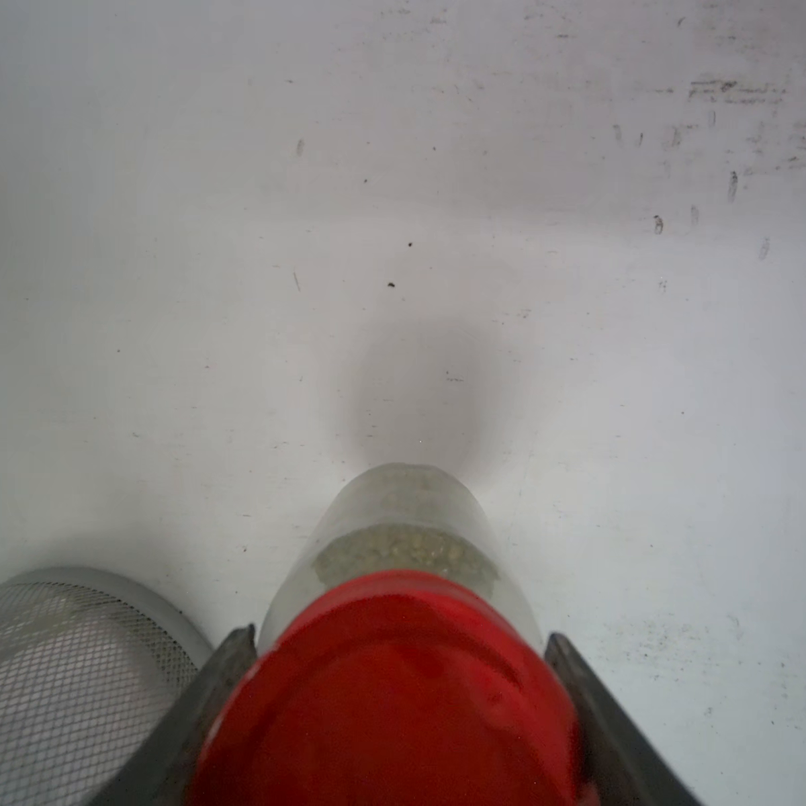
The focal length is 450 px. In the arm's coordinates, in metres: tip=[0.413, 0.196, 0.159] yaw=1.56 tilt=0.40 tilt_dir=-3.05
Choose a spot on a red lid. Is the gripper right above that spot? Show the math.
Red lid: at (302, 740)
Spot straight below the gripper: (413, 481)
Gap right in the picture ~ -0.012 m
Gap up in the picture ~ 0.008 m, ignoring height (the point only appears below the landing spot because of the viewpoint)
Picture right, in the arm's axes = (cos(yaw), sin(yaw)) = (cos(1.56), sin(1.56)) = (0.011, 1.000)
Picture up, in the arm's axes = (-sin(yaw), cos(yaw)) = (-1.000, 0.011)
Move = gap right * picture right + gap up * picture up = -0.012 * (0.011, 1.000) + 0.008 * (-1.000, 0.011) = (-0.008, -0.012) m
New position = tip + move = (0.413, 0.196) + (-0.008, -0.012) = (0.405, 0.184) m
Length of the move = sqrt((-0.008)**2 + (-0.012)**2) = 0.014 m
Lined up (within 0.02 m)? 0.014 < 0.02, so yes
